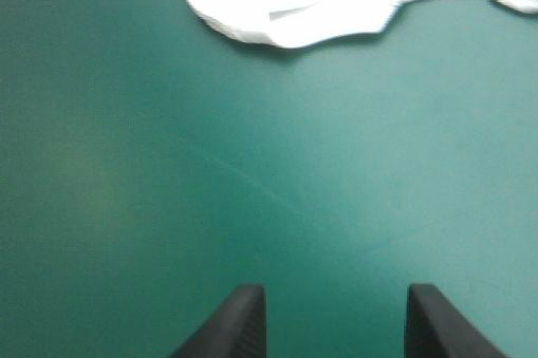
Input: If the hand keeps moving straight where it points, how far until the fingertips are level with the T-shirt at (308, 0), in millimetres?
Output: 238 mm
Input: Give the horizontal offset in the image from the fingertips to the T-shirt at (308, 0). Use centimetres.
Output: 1.5 cm left
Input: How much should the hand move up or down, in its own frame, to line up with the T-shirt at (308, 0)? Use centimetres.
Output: 6.4 cm up
